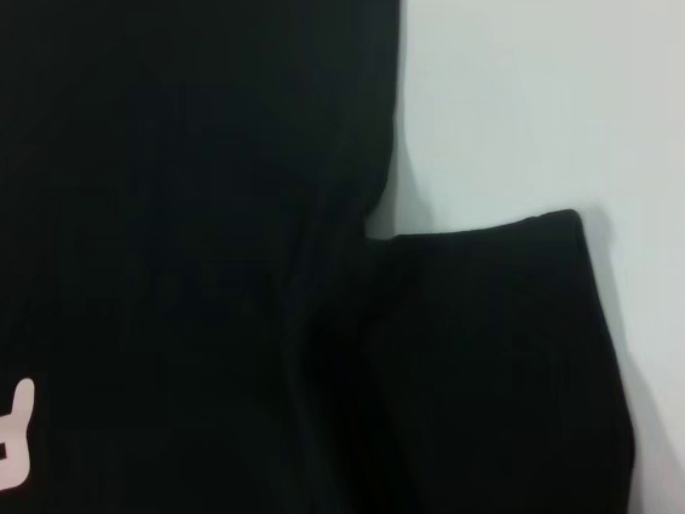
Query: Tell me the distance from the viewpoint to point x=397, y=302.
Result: Approx. 257 mm.
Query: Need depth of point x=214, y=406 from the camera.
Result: Approx. 280 mm.
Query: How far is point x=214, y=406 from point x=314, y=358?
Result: Approx. 46 mm.
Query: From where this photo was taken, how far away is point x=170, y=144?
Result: Approx. 346 mm.
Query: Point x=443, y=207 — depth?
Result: Approx. 262 mm.
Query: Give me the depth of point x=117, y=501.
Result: Approx. 288 mm.
